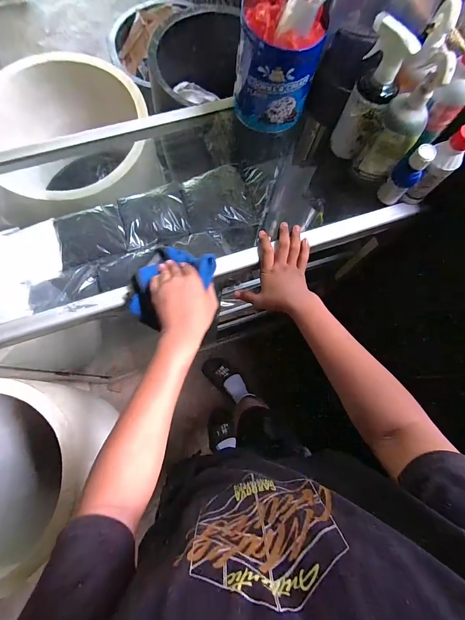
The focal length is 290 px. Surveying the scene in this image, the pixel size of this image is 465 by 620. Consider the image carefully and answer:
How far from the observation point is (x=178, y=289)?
43.6 centimetres

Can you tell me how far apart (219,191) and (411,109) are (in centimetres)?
46.2

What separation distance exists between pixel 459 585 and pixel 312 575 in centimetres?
9.6

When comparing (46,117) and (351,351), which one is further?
(46,117)

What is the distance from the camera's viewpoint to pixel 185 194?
0.802m

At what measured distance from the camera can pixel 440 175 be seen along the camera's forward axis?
20.36 inches

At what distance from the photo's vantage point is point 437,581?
0.200 meters

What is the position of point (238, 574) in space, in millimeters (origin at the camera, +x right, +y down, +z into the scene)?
(4, 203, 218)

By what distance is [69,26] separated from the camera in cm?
201.6

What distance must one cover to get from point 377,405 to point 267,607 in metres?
0.264

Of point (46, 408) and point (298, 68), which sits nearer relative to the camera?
point (298, 68)

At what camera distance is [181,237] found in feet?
2.574

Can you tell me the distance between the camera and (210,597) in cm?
20.3

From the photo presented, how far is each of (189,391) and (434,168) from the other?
120.0cm

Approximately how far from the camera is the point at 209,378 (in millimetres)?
1412

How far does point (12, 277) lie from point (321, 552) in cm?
82.1

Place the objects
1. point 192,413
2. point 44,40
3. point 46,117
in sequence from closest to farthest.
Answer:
point 46,117
point 192,413
point 44,40

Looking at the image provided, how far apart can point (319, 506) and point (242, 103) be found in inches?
27.13

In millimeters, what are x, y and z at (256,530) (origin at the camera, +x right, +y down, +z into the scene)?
(23, 212, 276)

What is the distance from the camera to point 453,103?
467mm

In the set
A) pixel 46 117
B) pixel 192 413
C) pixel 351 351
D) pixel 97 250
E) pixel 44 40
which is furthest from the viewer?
pixel 44 40

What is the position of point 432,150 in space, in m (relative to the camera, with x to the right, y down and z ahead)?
(0.318, -0.255, 0.488)

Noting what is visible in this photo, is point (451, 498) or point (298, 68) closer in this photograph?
point (451, 498)
